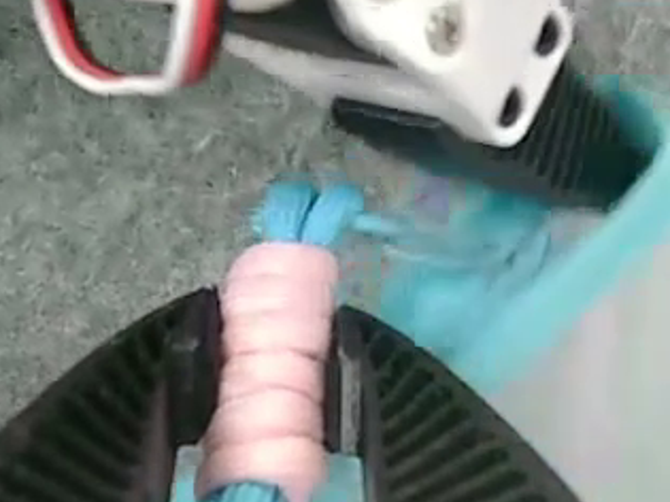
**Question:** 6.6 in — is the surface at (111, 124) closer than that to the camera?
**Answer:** No.

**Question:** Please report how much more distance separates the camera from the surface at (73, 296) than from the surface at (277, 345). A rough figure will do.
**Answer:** Around 5 in, I think.

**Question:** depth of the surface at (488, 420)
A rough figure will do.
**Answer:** 4 in or so.

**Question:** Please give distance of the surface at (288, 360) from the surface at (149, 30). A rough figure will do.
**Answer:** Just about 6 in.

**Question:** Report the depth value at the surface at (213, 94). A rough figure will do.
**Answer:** Approximately 10 in.

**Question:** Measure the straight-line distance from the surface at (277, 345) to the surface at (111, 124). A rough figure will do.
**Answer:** ~5 in

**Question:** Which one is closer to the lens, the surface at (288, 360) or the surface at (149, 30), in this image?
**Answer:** The closer one is the surface at (288, 360).

